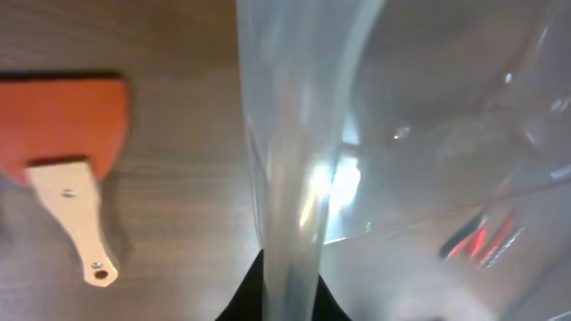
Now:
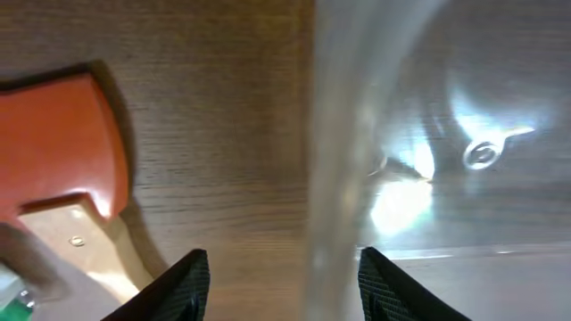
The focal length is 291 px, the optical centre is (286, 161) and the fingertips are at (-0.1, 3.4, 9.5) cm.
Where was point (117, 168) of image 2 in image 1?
[121, 142]
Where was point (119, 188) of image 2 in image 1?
[117, 155]
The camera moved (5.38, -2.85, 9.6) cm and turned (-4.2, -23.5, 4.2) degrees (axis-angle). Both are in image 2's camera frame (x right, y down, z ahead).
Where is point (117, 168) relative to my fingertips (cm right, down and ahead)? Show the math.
Match in image 1: (121, 142)
Lens distortion: small
With the camera's turn undone = (121, 142) rotated by (4.2, 23.5, -4.2) degrees = (253, 131)
Disparity in x = 253 − 117 = 136 px
Pixels from centre = 253 − 286 = -33 px
Depth = (focal length × move right − pixels from centre × move ahead) / disparity = (291 × 5.38 − (-33) × 9.6) / 136 = (1565.58 − (-316.8)) / 136 = 1882.38 / 136 = 13.8 cm
Right of the camera = (x − centre x) × depth / focal length = (117 − 286) × 13.8 / 291 = -8.0 cm
Down from the camera = (y − centre y) × depth / focal length = (168 − 161) × 13.8 / 291 = 0.3 cm
Offset = (right, down, depth) − fingertips = (-8.0, 0.3, 13.8) − (-0.1, 3.4, 9.5) = (-7.9, -3.1, 4.3) cm
Between the fingers? no
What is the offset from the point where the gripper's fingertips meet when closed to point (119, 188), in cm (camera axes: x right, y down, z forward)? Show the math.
Match in image 1: (117, 155)
Lens distortion: small
With the camera's turn undone = (117, 155) rotated by (4.2, 23.5, -4.2) degrees = (251, 142)
Disparity in x = 251 − 119 = 132 px
Pixels from centre = 251 − 286 = -35 px
Depth = (focal length × move right − pixels from centre × move ahead) / disparity = (291 × 5.38 − (-35) × 9.6) / 132 = (1565.58 − (-336)) / 132 = 1901.58 / 132 = 14.4 cm
Right of the camera = (x − centre x) × depth / focal length = (119 − 286) × 14.4 / 291 = -8.3 cm
Down from the camera = (y − centre y) × depth / focal length = (188 − 161) × 14.4 / 291 = 1.3 cm
Offset = (right, down, depth) − fingertips = (-8.3, 1.3, 14.4) − (-0.1, 3.4, 9.5) = (-8.2, -2.1, 4.9) cm
Between the fingers? no
